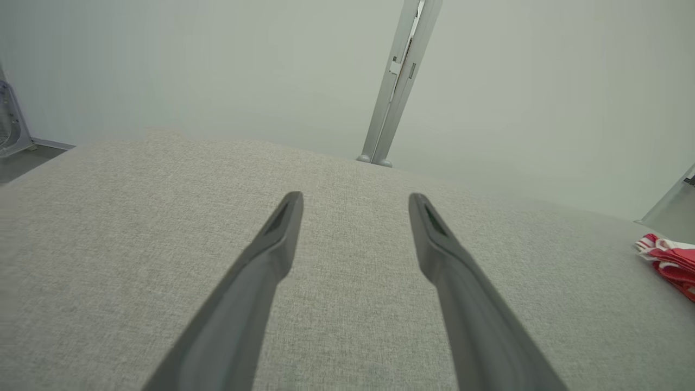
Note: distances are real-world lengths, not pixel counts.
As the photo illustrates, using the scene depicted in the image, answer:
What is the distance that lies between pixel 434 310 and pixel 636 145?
950mm

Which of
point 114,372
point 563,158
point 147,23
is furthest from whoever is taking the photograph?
point 563,158

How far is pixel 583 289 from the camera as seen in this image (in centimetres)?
27.9

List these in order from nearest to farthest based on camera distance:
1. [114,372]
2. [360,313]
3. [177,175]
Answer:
[114,372]
[360,313]
[177,175]

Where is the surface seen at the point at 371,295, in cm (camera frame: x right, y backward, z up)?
(1.9, -21.6, -9.0)

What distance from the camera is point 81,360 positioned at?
0.454 ft

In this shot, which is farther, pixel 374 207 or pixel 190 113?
pixel 190 113

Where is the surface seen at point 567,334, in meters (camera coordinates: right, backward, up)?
(0.196, -0.226, -0.134)

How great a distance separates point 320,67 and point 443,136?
371 millimetres

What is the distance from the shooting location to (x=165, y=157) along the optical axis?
12.43 inches

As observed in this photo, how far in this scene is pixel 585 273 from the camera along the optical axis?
1.000ft

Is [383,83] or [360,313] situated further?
[383,83]

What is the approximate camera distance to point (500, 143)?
73.0 centimetres

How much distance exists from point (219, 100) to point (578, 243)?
78.4 cm

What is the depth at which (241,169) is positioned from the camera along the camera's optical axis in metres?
0.328

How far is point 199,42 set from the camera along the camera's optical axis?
600mm

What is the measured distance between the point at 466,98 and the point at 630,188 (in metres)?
0.664

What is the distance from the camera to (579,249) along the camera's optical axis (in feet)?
1.144

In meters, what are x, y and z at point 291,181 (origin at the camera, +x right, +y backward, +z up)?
(-0.069, -0.324, 0.005)

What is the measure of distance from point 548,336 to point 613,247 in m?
0.282

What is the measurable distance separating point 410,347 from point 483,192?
326 mm

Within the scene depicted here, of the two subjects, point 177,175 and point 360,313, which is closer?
point 360,313

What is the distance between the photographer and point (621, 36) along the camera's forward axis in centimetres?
58.5
